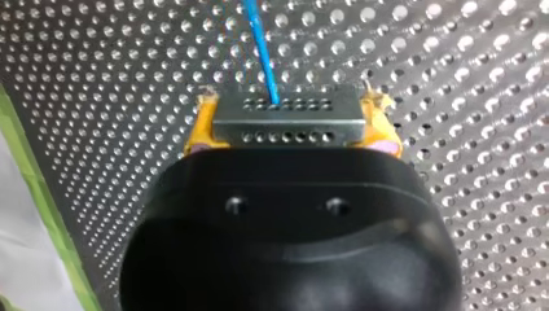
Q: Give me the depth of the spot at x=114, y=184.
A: ~44.3 cm
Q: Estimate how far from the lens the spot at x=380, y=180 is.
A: ~8.5 cm
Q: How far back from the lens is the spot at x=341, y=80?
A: ~28.4 cm
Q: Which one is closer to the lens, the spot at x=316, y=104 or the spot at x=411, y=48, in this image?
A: The spot at x=316, y=104
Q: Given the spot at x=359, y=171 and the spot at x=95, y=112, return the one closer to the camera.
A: The spot at x=359, y=171
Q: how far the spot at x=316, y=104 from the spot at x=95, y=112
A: ~33.1 cm
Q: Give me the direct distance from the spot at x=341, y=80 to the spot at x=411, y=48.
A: ~5.2 cm
